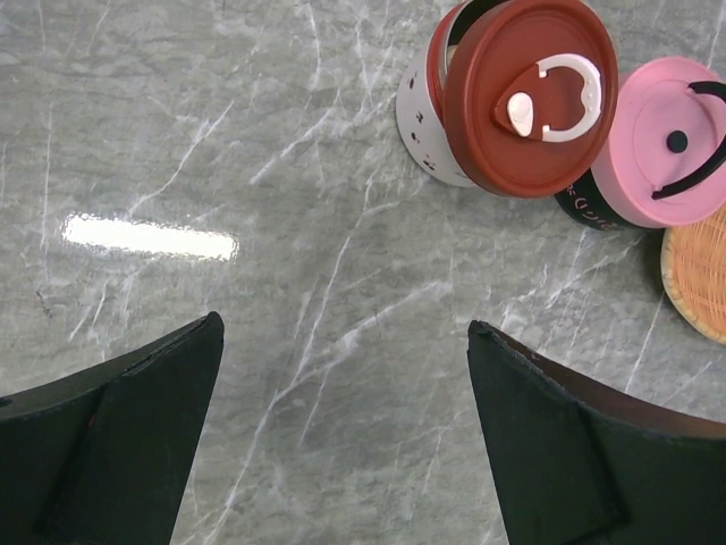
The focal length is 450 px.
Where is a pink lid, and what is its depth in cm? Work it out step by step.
Position in the image: (659, 173)
Edges: (659, 59), (659, 227)
Apparent size = 227 − 59 = 168 px
True size ≈ 12.0 cm
Distance from the camera = focal length × true size / apparent size = 450 × 12.0 / 168 = 32.1 cm
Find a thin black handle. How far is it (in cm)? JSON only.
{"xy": [701, 87], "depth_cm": 31.3}
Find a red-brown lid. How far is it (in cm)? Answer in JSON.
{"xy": [535, 63], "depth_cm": 25.3}
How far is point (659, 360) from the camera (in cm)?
40.9
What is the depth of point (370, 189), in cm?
33.1
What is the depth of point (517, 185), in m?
0.268
